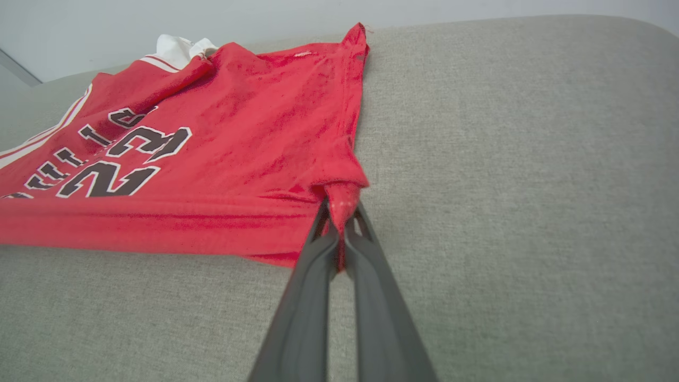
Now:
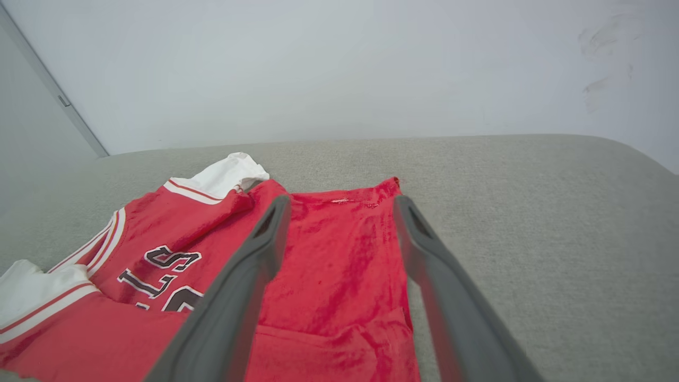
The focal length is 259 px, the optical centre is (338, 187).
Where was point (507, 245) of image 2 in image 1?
[471, 187]
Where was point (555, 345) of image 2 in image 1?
[509, 335]
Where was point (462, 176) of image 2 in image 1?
[429, 85]
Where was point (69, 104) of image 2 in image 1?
out of view
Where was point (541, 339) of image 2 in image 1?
[491, 325]
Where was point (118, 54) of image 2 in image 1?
out of view
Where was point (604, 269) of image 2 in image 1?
[601, 220]
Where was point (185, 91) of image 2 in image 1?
out of view
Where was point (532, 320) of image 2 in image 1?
[483, 299]
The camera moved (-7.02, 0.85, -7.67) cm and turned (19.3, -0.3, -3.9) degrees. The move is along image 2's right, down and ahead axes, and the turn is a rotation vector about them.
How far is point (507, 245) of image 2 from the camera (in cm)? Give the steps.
Match in image 1: (471, 187)
Lens distortion: small
With the camera's turn undone = (471, 187) rotated by (-19.3, 0.3, 3.9) degrees = (478, 288)
Parallax in y = 288 − 245 = 43 px
Pixels from centre = 288 − 187 = 101 px
Depth = (focal length × move down − pixels from centre × move ahead) ÷ parallax = (259 × 0.85 − 101 × (-7.67)) ÷ 43 = (220.15 − (-774.67)) ÷ 43 = 994.82 ÷ 43 = 23.1 cm
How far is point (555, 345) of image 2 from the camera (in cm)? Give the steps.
Match in image 1: (509, 335)
Lens distortion: too large to triangulate
Estimated depth ≈ 17.1 cm
